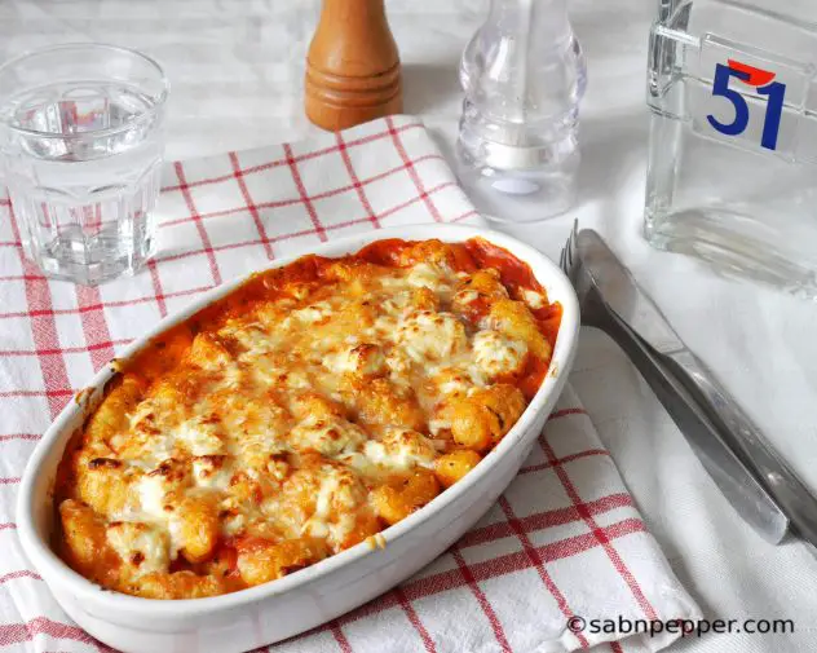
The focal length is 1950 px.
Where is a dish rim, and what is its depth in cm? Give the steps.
Pixel: (350, 554)
Endpoints: (40, 569), (572, 286)
Span in the image = sqrt((572 - 40)^2 + (569 - 286)^2) = 603 px
Physical span ≈ 25.6 cm
Depth = focal length * physical span / span in the image = 1950 * 25.6 / 603 = 82.8 cm
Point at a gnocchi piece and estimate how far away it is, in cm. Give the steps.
Pixel: (179, 586)
Endpoints: (124, 587), (238, 587)
Span in the image = 238 - 124 = 114 px
Physical span ≈ 4.7 cm
Depth = focal length * physical span / span in the image = 1950 * 4.7 / 114 = 80.4 cm
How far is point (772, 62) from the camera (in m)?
0.999
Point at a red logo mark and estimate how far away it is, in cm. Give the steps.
Pixel: (753, 74)
Endpoints: (727, 62), (771, 80)
Span in the image = sqrt((771 - 727)^2 + (80 - 62)^2) = 48 px
Physical span ≈ 2.5 cm
Depth = focal length * physical span / span in the image = 1950 * 2.5 / 48 = 101.6 cm
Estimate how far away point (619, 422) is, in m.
0.976
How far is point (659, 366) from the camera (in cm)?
97.6
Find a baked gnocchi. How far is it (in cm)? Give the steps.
Pixel: (303, 418)
Endpoints: (58, 546), (543, 290)
Span in the image = sqrt((543 - 58)^2 + (546 - 290)^2) = 548 px
Physical span ≈ 24.6 cm
Depth = focal length * physical span / span in the image = 1950 * 24.6 / 548 = 87.5 cm
